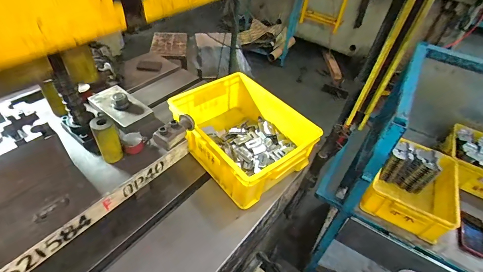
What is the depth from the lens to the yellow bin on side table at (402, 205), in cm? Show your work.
Opposite edges: (359, 203), (459, 203)
Real size across the line of sight ~ 36.7 cm
Size in pixels = 459 - 359 = 100 px
Focal length ~ 270 px
Depth = focal length * real size / size in pixels = 270 * 36.7 / 100 = 99.1 cm
